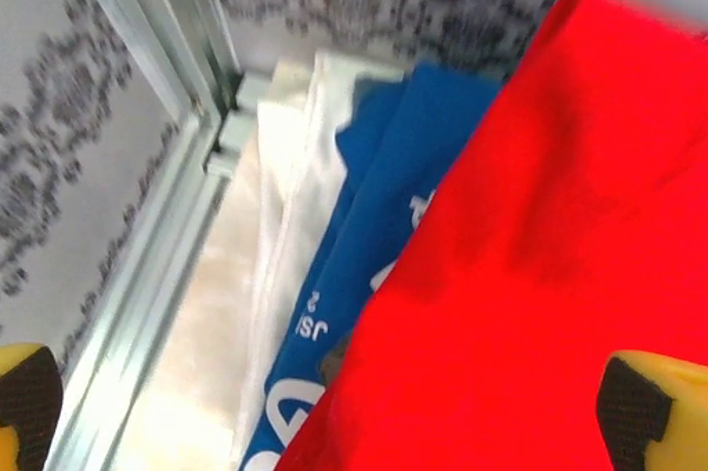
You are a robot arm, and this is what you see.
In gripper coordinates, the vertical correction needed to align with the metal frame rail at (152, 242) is 10.5 centimeters down.
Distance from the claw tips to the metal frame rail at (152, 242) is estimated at 25.2 centimeters.
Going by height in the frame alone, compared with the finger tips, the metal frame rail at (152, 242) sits higher.
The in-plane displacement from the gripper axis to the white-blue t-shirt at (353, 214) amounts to 1.1 centimeters to the right and 4.0 centimeters down.
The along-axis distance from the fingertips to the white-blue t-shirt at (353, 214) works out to 12.6 centimeters.
